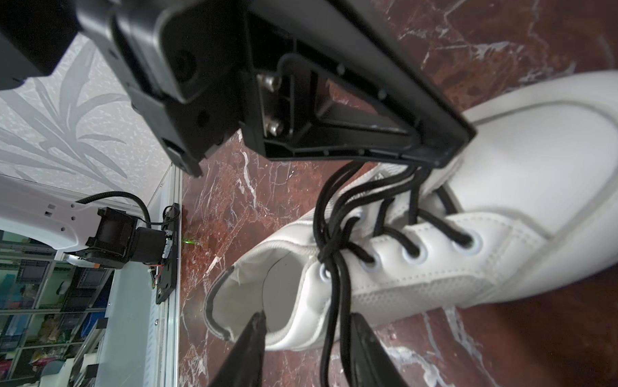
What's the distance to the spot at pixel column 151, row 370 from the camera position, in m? 0.382
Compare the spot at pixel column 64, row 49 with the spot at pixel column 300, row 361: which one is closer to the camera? spot at pixel column 64, row 49
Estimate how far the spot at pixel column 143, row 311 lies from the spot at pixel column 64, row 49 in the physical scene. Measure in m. 0.539
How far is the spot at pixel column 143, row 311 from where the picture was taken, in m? 0.492
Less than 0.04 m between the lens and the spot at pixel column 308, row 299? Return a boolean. false
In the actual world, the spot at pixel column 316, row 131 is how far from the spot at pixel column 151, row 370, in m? 0.490
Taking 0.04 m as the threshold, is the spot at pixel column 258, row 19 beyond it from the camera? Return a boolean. true
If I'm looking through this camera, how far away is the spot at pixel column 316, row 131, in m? 0.105
